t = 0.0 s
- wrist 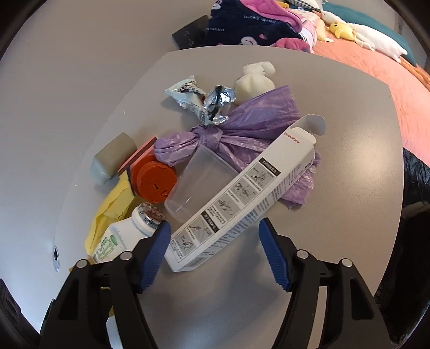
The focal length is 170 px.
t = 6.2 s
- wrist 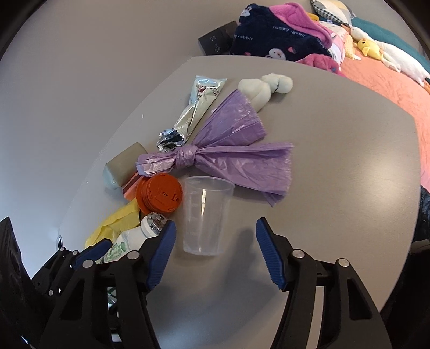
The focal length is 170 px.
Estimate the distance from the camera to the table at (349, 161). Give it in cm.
11.8 centimetres.
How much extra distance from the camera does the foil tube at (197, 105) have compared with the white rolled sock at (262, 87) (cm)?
Estimated 3.1 centimetres.
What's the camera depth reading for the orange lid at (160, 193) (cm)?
About 13.8 centimetres from the camera.
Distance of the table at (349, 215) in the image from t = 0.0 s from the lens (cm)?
The table at (349, 215) in the image from t = 0.0 s sits about 10.3 centimetres away.
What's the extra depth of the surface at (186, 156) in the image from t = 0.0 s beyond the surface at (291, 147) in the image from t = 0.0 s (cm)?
3.4 centimetres, approximately.
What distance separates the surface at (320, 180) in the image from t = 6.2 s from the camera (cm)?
I'd say 12.4 centimetres.
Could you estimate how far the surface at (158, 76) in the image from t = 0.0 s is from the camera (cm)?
27.0 centimetres from the camera.
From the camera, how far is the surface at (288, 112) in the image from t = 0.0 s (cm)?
The depth is 12.1 centimetres.
